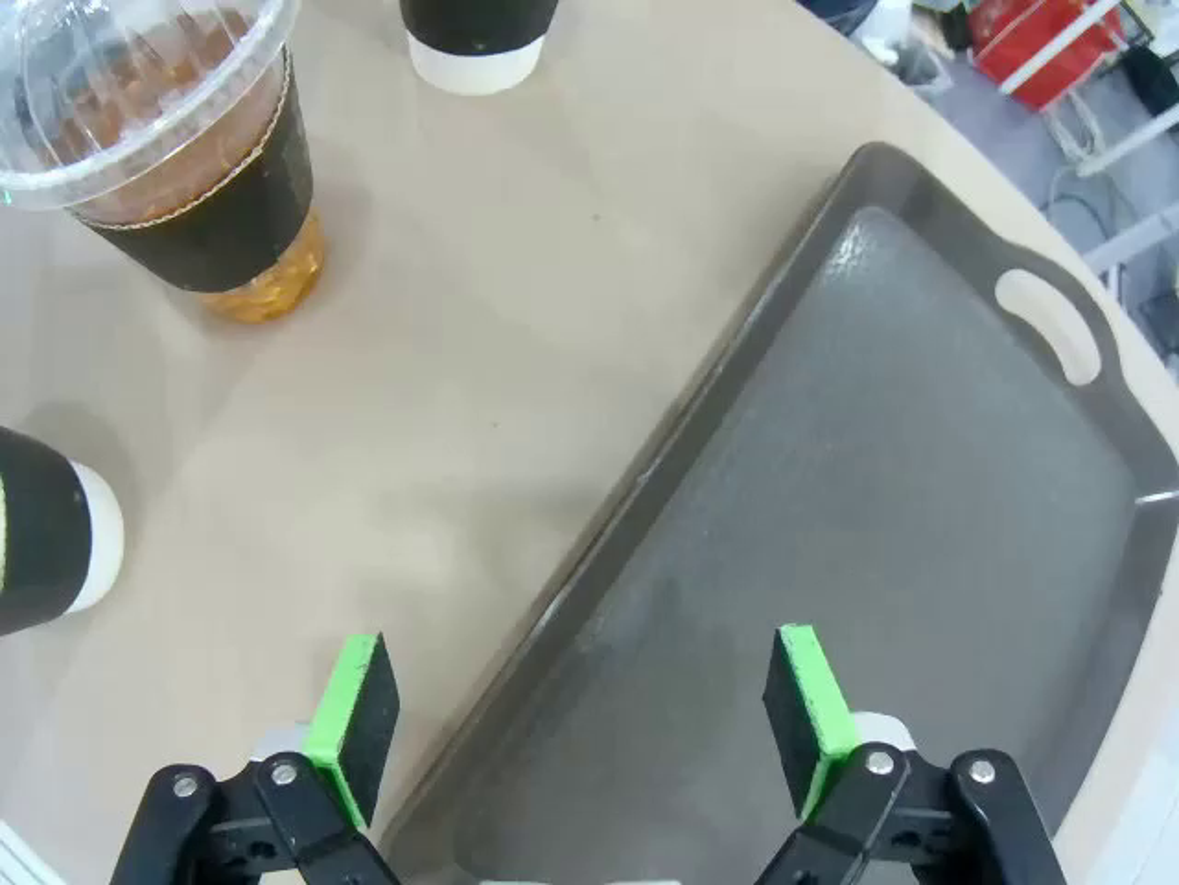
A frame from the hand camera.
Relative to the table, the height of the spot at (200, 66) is 146 millimetres.
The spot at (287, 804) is 156 millimetres above the table.
